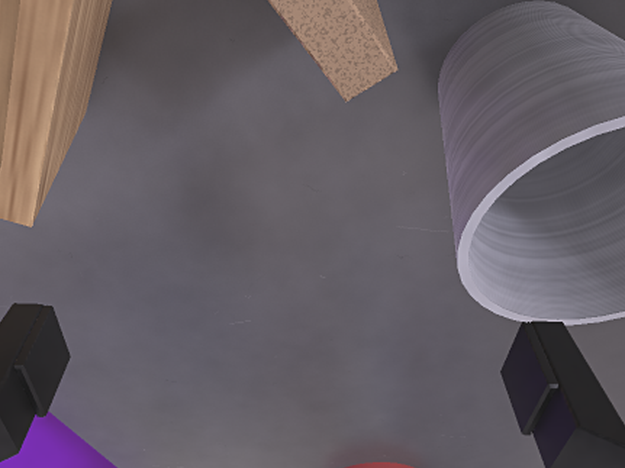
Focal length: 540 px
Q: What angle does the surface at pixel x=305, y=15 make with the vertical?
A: 90°
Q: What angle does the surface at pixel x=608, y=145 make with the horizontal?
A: 82°
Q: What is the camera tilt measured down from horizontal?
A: 44°
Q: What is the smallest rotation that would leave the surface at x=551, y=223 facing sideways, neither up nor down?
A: 8°
